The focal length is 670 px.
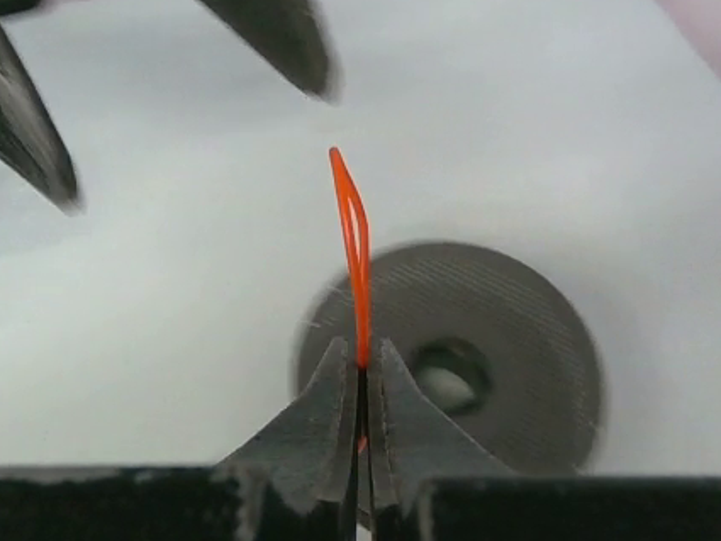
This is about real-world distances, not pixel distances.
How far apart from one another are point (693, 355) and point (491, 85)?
0.306 meters

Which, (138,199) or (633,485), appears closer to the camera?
(633,485)

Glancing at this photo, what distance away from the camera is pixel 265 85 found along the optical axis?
633 mm

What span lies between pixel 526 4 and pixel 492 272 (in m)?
0.378

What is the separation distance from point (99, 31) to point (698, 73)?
59.9cm

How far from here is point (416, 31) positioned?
673 mm

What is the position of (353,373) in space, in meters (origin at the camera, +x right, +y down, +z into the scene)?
(-0.001, 0.018, 0.118)

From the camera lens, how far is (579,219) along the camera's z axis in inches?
22.10

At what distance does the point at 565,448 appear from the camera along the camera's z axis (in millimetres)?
400

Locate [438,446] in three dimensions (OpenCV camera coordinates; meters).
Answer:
(0.010, 0.023, 0.085)

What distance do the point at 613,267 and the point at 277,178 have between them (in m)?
0.292

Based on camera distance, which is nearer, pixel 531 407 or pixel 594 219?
pixel 531 407

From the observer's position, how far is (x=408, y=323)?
44.1 cm

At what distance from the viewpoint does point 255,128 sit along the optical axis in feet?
1.991

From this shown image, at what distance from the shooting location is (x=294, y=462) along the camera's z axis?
79 mm

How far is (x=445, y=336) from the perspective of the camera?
1.437ft
